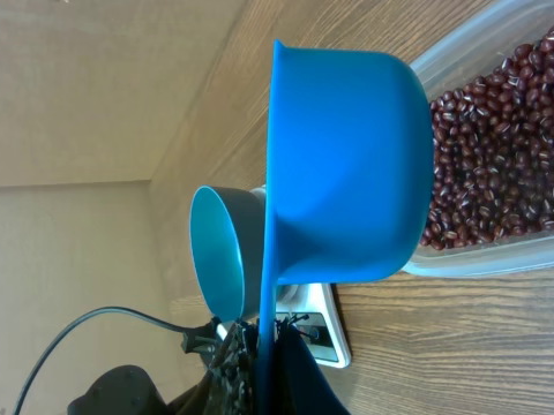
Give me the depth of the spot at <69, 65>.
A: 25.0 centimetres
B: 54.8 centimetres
B
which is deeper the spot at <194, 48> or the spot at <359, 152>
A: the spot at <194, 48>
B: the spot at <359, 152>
A
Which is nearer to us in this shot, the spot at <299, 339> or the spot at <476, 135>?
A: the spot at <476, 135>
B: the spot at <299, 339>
B
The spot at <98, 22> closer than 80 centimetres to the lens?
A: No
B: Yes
B
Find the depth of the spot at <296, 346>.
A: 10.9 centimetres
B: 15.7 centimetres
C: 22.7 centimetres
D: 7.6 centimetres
D
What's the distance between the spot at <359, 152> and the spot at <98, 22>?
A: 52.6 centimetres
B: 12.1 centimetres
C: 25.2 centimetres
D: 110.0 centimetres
A
